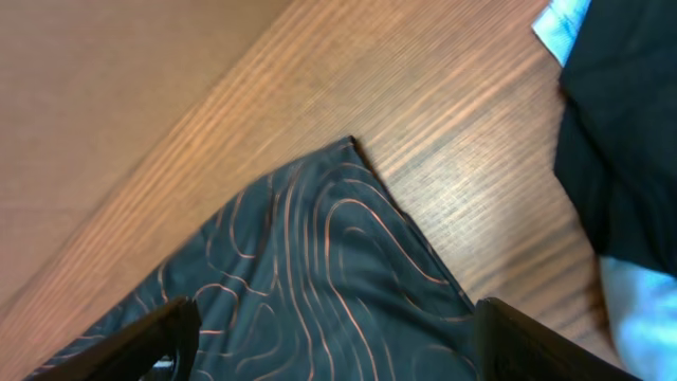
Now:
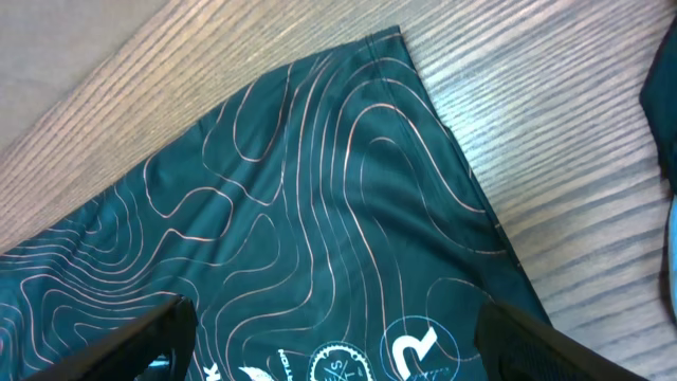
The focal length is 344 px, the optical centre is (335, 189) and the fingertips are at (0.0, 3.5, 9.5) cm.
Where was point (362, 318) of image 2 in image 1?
out of view
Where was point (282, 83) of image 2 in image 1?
[266, 190]
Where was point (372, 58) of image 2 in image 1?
[334, 164]
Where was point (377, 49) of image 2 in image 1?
[336, 157]
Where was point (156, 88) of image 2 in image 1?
[164, 202]
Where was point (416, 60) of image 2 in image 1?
[372, 159]
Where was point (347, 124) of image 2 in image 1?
[322, 219]
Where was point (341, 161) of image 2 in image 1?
[322, 250]
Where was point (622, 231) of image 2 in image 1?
[566, 287]
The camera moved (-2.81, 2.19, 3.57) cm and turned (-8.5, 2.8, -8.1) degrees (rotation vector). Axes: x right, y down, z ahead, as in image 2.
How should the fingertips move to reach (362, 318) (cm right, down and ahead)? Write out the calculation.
Match in image 1: out of view, so can't triangulate
Estimated depth ≈ 20.9 cm
Right of the camera = (x - centre x) × depth / focal length = (362 - 335) × 20.9 / 344 = 1.6 cm
Down from the camera = (y - centre y) × depth / focal length = (318 - 189) × 20.9 / 344 = 7.8 cm
Offset = (right, down, depth) - fingertips = (1.6, 7.8, 20.9) - (0.0, 3.5, 9.5) = (1.6, 4.3, 11.4) cm
Between the fingers? no
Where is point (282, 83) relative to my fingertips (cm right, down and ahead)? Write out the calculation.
Match in image 1: (266, 190)
Lens distortion: small
Corrected for the turn = (266, 190) rotated by (8.5, -2.8, 8.1) degrees = (252, 127)
Disparity in y = 127 - 83 = 44 px
Pixels from centre = 127 - 189 = -62 px
Depth = (focal length × move down - pixels from centre × move ahead) / disparity = (344 × 2.19 - (-62) × 3.57) / 44 = (753.36 - (-221.34)) / 44 = 974.7 / 44 = 22.2 cm
Right of the camera = (x - centre x) × depth / focal length = (282 - 335) × 22.2 / 344 = -3.4 cm
Down from the camera = (y - centre y) × depth / focal length = (83 - 189) × 22.2 / 344 = -6.8 cm
Offset = (right, down, depth) - fingertips = (-3.4, -6.8, 22.2) - (0.0, 3.5, 9.5) = (-3.4, -10.3, 12.7) cm
Between the fingers? no
